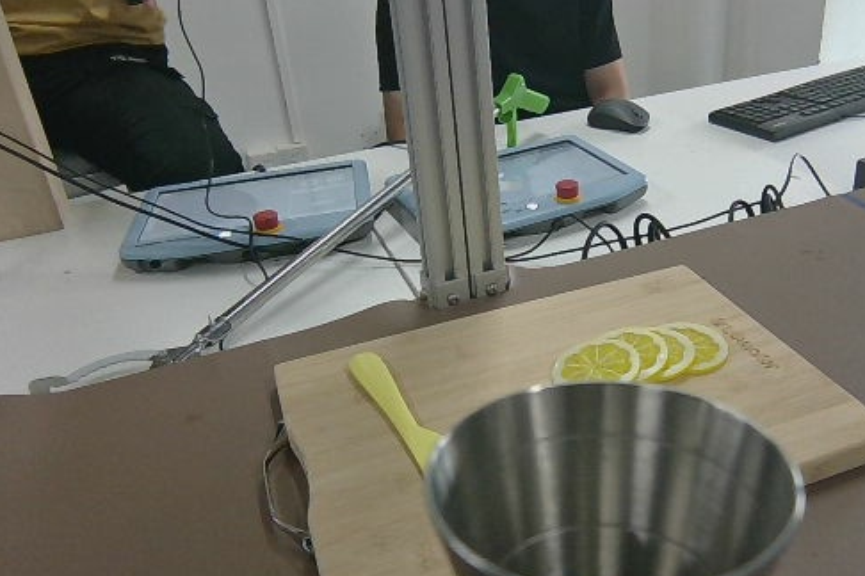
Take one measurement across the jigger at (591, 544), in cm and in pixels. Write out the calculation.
Real span ≈ 5.4 cm
Opposite edges: (445, 544), (785, 544)
Span in the image = 785 - 445 = 340 px
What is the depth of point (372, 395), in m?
0.53
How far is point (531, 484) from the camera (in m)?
0.17
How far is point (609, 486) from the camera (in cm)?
17.6
